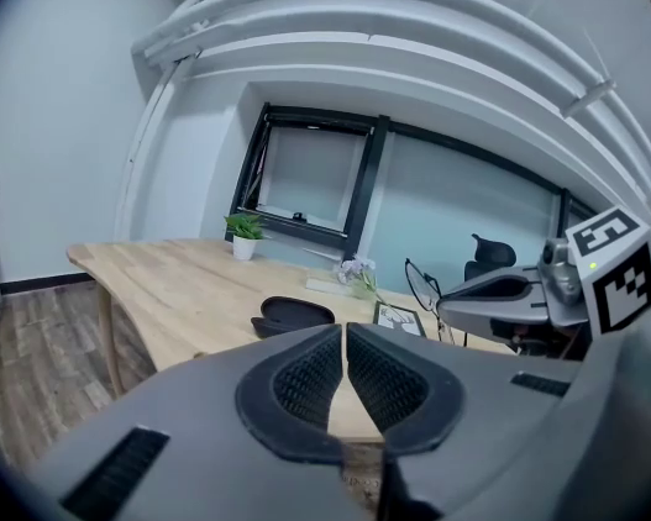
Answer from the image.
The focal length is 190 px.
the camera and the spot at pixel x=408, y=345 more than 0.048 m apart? yes
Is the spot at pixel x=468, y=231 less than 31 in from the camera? no
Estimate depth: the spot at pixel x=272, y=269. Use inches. 31 in
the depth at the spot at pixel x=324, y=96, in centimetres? 95 cm
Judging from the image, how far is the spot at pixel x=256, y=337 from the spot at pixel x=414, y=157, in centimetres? 134 cm
